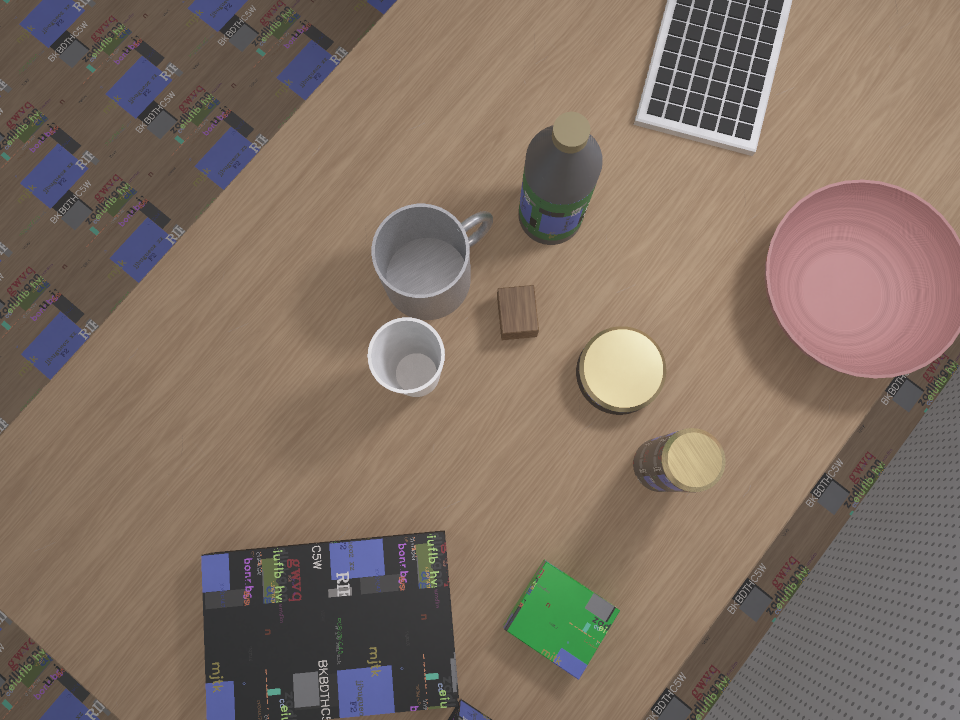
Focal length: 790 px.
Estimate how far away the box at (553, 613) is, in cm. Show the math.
True size ≈ 8.3 cm
Edge pixels: (523, 594), (599, 644)
Size in the image = √((599 - 523)² + (644 - 594)²) = 91 px
Distance from the camera = focal length × true size / size in the image = 790 × 8.3 / 91 = 72.1 cm
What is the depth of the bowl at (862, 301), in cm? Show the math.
True size ≈ 19.3 cm
Edge pixels: (862, 180), (862, 376)
Size in the image = 376 - 180 = 196 px
Distance from the camera = focal length × true size / size in the image = 790 × 19.3 / 196 = 77.8 cm
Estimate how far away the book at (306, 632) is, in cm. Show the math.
True size ≈ 23.0 cm
Edge pixels: (204, 642), (451, 618)
Size in the image = √((451 - 204)² + (642 - 618)²) = 248 px
Distance from the camera = focal length × true size / size in the image = 790 × 23.0 / 248 = 73.3 cm
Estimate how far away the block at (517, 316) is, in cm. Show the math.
True size ≈ 5.1 cm
Edge pixels: (515, 287), (520, 338)
Size in the image = √((520 - 515)² + (338 - 287)²) = 51 px
Distance from the camera = focal length × true size / size in the image = 790 × 5.1 / 51 = 79.0 cm
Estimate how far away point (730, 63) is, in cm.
83.5
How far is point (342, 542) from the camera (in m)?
0.742
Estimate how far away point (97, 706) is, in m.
1.473
